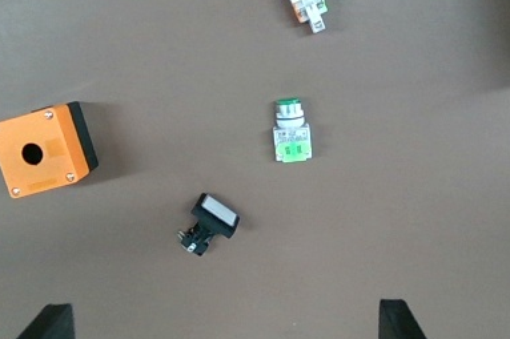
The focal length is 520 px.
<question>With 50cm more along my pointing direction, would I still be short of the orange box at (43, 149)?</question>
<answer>no</answer>
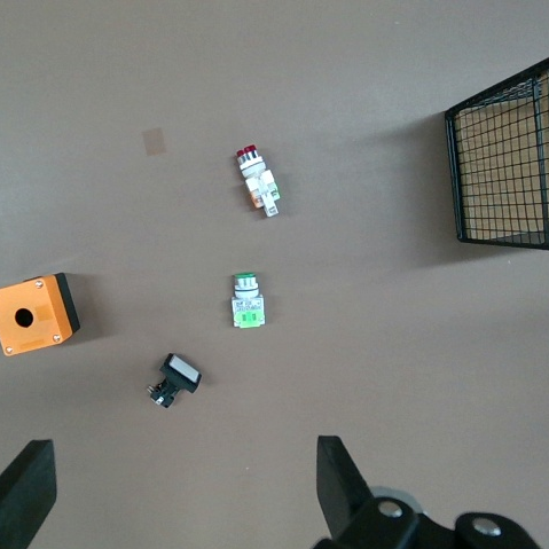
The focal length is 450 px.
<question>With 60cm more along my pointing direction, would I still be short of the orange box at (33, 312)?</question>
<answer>no</answer>
